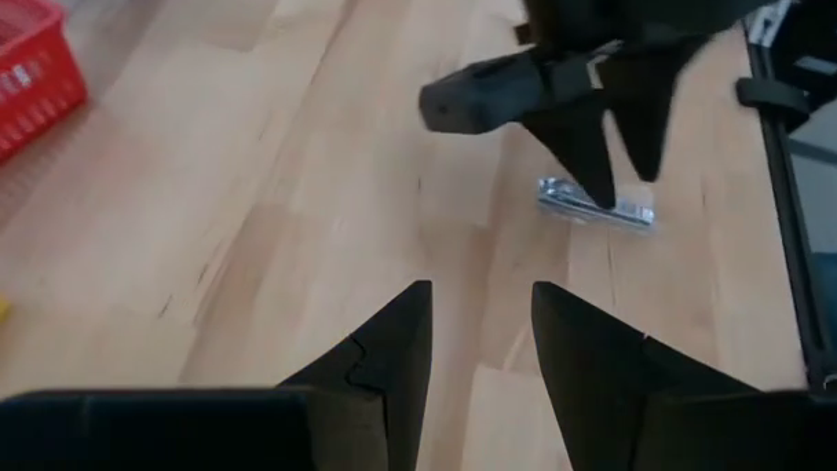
(1) Give the fingertip-relative position of the red basket at (41, 77), gripper frame. [cm]
Solution: Left by 22.0 cm / up by 5.0 cm / forward by 14.5 cm
